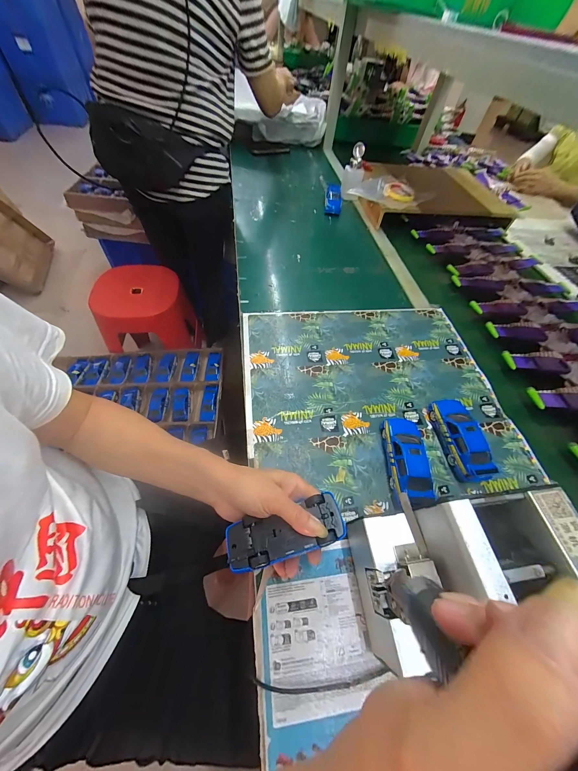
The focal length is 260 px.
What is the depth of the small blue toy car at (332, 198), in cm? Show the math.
Endpoints: (334, 184), (332, 216)
True size ≈ 10.1 cm
Size in the image = √((334 − 332)² + (216 − 184)²) = 32 px
Depth = focal length × true size ÷ size in the image = 260 × 10.1 ÷ 32 = 82.1 cm
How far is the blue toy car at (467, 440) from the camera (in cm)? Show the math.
Endpoints: (444, 399), (479, 480)
True size ≈ 13.7 cm
Size in the image = √((479 − 444)² + (480 − 399)²) = 88 px
Depth = focal length × true size ÷ size in the image = 260 × 13.7 ÷ 88 = 40.5 cm
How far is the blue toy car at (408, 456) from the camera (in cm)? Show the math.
Endpoints: (398, 417), (416, 507)
True size ≈ 13.3 cm
Size in the image = √((416 − 398)² + (507 − 417)²) = 92 px
Depth = focal length × true size ÷ size in the image = 260 × 13.3 ÷ 92 = 37.6 cm
